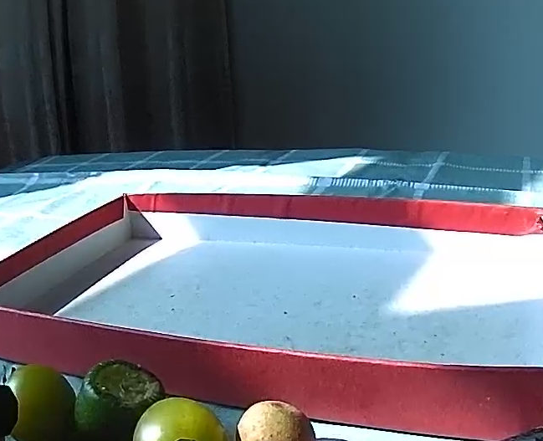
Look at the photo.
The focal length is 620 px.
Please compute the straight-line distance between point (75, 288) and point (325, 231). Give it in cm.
It's about 16.9 centimeters.
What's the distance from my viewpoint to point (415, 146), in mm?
1264 millimeters, roughly.
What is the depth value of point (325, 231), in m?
Roughly 0.417 meters from the viewpoint.
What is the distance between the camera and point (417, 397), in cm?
21.6 centimeters or so.
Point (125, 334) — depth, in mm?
Close to 259 millimeters.
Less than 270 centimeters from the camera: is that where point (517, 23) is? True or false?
true
